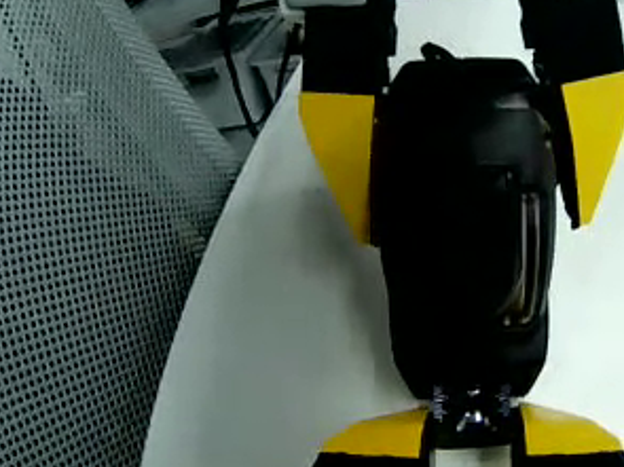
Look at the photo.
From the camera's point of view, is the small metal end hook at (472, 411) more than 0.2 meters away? No
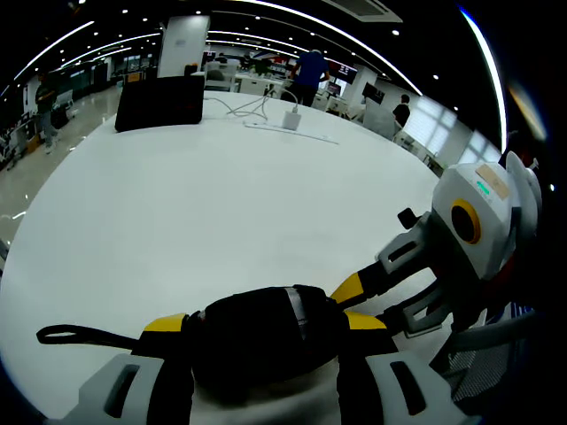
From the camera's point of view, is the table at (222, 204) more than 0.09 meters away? Yes
